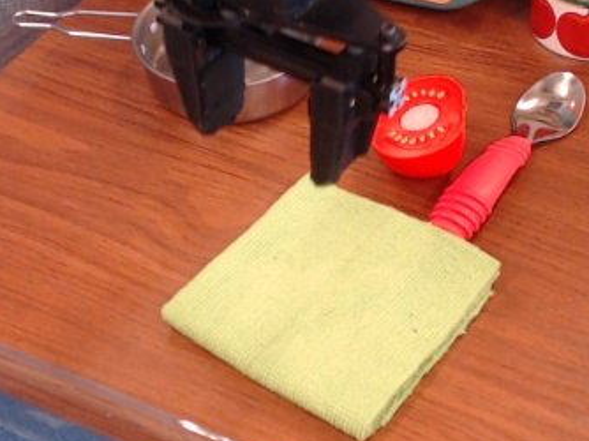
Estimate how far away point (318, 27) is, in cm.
34.6
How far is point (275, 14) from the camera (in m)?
0.350
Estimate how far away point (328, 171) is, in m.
0.380
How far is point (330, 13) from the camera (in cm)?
35.2
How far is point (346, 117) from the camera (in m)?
0.358
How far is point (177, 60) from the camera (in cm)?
38.7
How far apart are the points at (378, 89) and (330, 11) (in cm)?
3.0
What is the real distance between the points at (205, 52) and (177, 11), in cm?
1.8
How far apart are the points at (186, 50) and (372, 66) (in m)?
0.071
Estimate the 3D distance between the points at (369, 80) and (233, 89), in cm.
7.7
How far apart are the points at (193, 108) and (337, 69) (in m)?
0.073
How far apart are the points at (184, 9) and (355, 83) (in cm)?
7.3
